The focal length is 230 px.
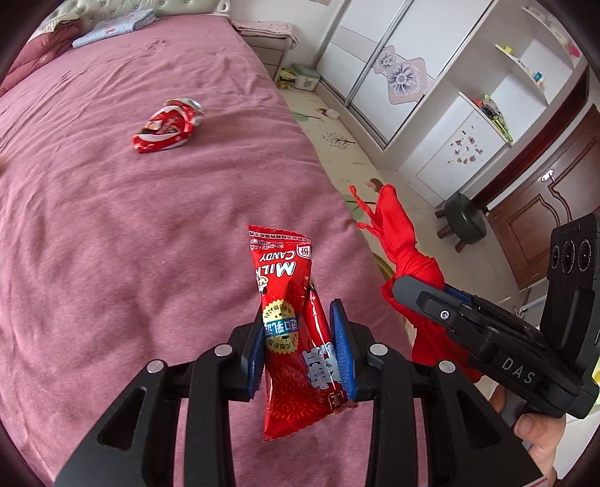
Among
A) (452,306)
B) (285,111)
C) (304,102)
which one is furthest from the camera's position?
(304,102)

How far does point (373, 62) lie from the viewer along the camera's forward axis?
1.112 m

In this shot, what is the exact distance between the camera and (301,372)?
91 mm

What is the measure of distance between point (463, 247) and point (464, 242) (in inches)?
9.88

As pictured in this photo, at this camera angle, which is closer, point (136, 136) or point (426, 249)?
point (136, 136)

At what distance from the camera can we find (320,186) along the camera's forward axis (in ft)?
0.876

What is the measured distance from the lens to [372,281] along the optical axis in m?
0.211

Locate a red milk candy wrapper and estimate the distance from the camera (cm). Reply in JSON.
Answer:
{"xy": [290, 318], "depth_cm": 9.9}

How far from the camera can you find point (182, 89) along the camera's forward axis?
0.275m

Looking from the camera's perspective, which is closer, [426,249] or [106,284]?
[106,284]

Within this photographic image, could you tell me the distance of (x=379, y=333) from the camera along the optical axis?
0.183m

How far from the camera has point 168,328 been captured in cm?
13.1

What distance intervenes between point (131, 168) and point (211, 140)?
0.327 feet

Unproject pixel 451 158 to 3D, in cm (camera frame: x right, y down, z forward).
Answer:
(91.0, -56.1, 110.2)

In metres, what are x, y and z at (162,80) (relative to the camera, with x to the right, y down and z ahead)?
(-0.250, -0.307, 0.273)

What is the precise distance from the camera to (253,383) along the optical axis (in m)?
0.070
